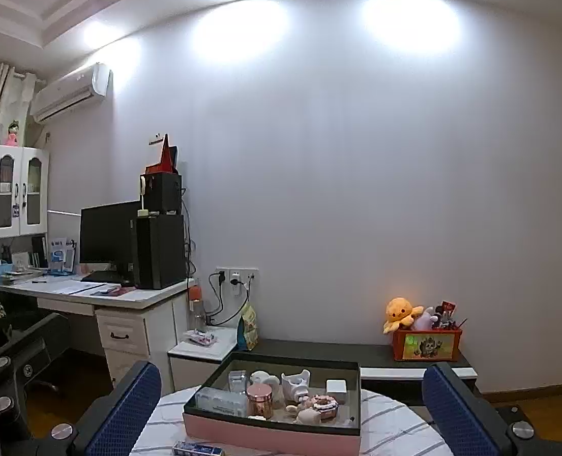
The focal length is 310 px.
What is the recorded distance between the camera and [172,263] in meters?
1.525

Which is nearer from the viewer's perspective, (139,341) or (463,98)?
(139,341)

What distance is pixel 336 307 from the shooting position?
1543 mm

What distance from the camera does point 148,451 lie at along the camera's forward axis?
349mm

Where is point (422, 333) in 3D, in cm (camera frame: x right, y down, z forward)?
(64.0, 46.0, 125.2)

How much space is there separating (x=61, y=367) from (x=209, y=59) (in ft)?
7.709

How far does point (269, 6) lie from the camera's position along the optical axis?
1633mm

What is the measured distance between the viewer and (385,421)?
1.415 feet

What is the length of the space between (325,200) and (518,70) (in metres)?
1.500

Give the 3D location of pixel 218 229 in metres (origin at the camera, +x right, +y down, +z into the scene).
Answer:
(-0.333, 0.004, 1.673)

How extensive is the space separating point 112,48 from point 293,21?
1.401m

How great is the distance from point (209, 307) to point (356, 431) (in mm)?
1431

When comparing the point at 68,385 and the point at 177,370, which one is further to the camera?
the point at 68,385

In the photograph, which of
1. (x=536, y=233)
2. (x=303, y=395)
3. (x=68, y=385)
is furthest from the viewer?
(x=68, y=385)

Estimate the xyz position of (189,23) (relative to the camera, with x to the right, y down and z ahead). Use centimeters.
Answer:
(-61.8, -142.9, 174.9)

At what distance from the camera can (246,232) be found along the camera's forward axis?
1640 millimetres

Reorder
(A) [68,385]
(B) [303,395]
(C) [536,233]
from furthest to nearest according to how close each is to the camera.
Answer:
(A) [68,385] → (C) [536,233] → (B) [303,395]

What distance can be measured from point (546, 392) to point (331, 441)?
1968mm

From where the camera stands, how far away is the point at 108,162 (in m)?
1.860

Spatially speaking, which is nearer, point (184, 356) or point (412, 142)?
point (184, 356)

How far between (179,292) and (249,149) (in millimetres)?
829

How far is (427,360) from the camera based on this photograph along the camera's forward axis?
1243 mm

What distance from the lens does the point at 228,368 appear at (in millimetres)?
591
